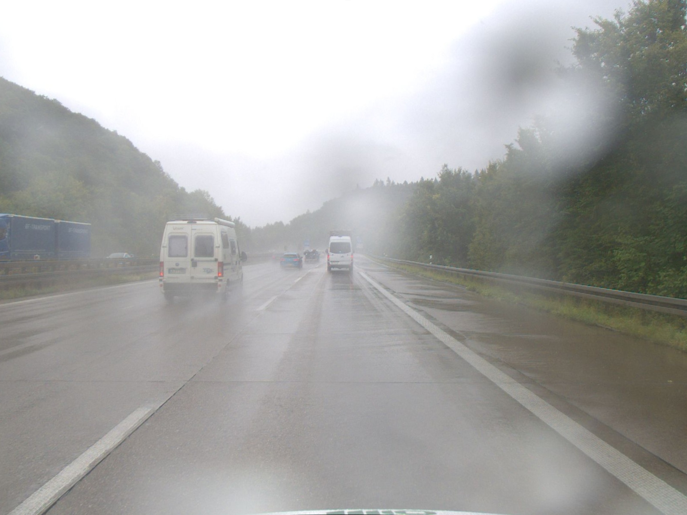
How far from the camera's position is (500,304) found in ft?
78.6

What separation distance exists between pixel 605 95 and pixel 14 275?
21.0 metres

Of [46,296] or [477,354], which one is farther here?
[46,296]

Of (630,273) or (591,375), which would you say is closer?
(591,375)

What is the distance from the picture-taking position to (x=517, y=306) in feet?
70.1

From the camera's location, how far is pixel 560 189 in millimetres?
30898

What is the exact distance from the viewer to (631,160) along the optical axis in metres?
23.9

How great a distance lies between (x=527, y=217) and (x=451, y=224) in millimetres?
31954

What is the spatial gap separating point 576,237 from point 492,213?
51.5 feet

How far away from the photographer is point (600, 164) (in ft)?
78.2

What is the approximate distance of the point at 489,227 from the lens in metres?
43.3

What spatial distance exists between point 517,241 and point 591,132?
15.1 metres

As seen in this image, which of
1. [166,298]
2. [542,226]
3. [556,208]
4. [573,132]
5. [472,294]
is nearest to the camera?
[166,298]

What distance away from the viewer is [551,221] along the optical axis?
3215 cm

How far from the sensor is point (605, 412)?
275 inches

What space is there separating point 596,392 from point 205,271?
45.2ft

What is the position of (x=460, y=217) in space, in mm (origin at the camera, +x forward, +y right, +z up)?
(66699, 11323, 3672)

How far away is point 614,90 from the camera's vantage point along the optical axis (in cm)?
2221

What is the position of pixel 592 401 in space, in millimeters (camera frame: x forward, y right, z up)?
(7494, 2691, -1477)

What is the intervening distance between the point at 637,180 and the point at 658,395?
672 inches

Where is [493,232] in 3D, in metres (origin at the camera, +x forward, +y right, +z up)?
(43.18, 9.34, 1.50)

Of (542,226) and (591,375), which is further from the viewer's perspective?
(542,226)

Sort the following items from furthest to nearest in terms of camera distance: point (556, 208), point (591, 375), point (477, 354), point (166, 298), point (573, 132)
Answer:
1. point (556, 208)
2. point (573, 132)
3. point (166, 298)
4. point (477, 354)
5. point (591, 375)
